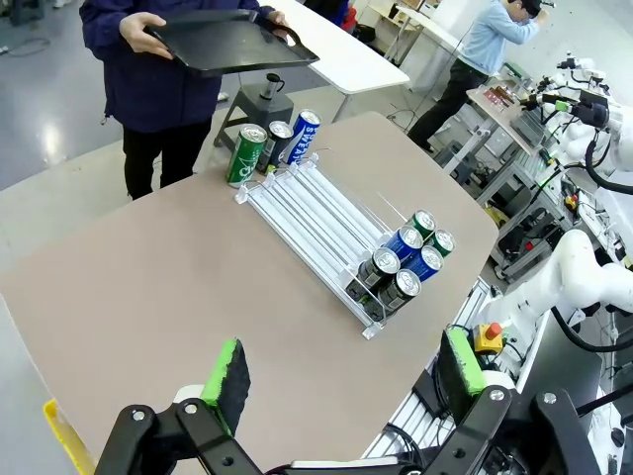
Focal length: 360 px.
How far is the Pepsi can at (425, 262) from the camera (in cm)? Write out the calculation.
Real size ≈ 5.4 cm
Edges: (414, 253), (437, 272)
Size in pixels = √((437 - 414)² + (272 - 253)²) = 30 px
Depth = focal length × real size / size in pixels = 360 × 5.4 / 30 = 64.8 cm
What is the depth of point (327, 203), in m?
0.795
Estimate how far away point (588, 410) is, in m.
0.490
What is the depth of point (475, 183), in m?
3.088
